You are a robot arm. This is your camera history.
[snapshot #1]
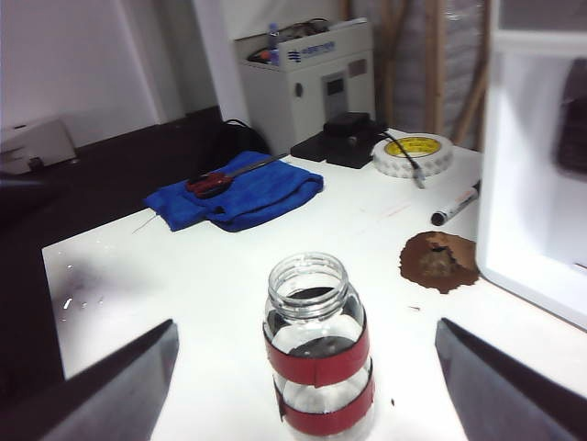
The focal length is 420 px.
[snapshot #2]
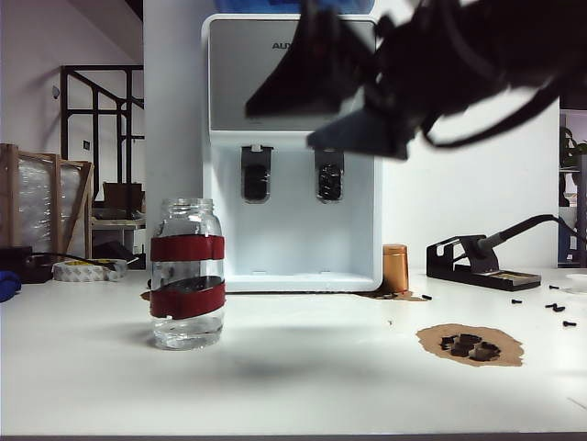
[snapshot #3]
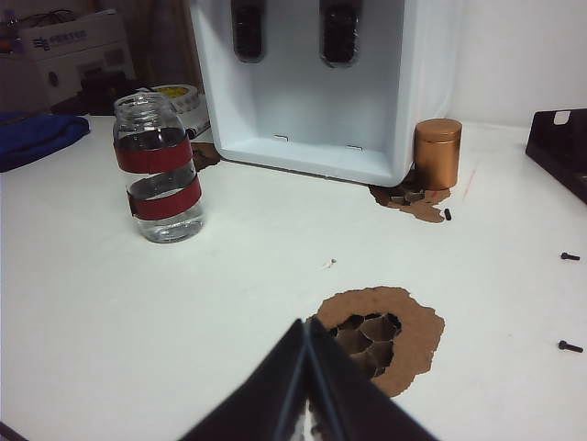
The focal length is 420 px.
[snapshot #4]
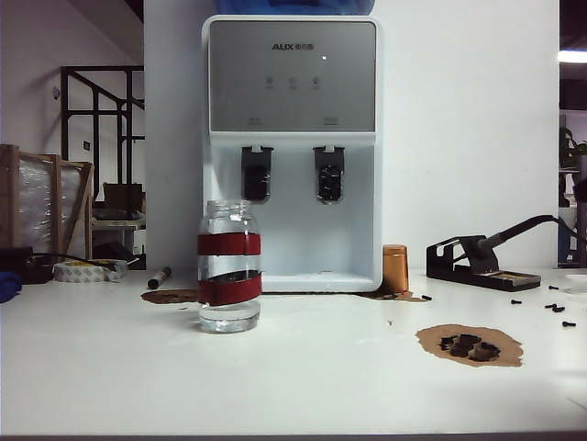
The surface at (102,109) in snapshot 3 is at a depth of 767 mm.
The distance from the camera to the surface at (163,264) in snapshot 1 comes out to 508 mm.
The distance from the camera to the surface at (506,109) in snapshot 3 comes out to 588 mm.
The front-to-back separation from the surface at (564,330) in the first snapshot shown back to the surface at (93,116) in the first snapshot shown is 3086 mm.
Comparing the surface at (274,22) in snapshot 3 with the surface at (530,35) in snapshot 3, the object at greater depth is the surface at (530,35) in snapshot 3.
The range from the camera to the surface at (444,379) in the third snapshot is 261 mm.
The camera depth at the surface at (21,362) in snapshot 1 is 411 mm.
